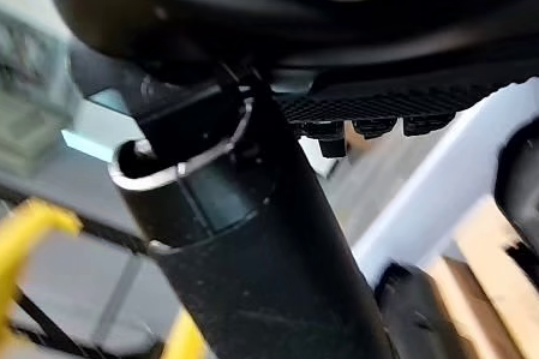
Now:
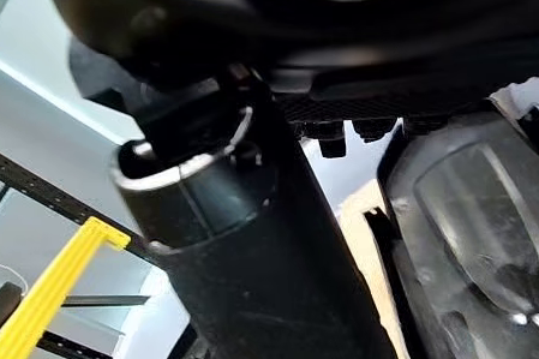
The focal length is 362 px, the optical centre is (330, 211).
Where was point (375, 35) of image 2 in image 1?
on the gripper
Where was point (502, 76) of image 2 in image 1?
on the gripper
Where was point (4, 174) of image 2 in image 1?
[140, 252]
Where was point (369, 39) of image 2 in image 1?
on the gripper
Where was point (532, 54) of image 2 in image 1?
on the gripper
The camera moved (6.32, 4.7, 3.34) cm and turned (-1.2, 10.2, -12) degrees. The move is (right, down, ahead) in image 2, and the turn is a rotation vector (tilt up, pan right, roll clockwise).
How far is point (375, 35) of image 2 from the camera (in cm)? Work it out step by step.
In image 1: it moves with the camera, so can't triangulate
Depth by eye ≈ 5.5 cm
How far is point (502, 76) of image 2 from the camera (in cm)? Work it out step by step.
In image 1: it moves with the camera, so can't triangulate
Depth by eye ≈ 6.9 cm
